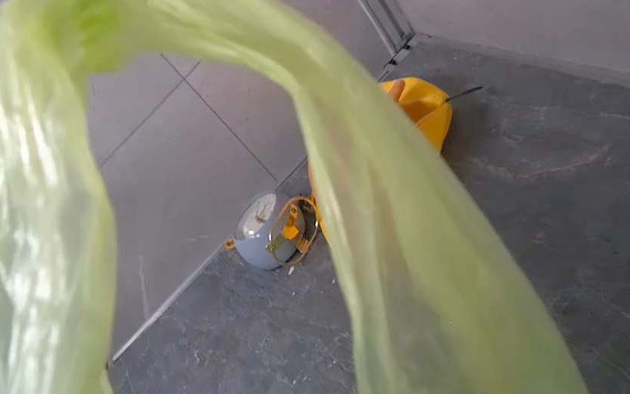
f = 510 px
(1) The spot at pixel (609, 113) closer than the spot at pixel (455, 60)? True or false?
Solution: true
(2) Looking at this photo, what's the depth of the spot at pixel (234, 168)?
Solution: 772 millimetres.
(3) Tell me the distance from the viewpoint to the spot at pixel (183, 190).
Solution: Depth: 752 millimetres.
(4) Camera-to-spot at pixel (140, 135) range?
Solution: Roughly 700 millimetres from the viewpoint.
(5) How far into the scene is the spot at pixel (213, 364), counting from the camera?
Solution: I'd estimate 571 millimetres.
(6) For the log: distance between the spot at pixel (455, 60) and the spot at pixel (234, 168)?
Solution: About 347 millimetres.
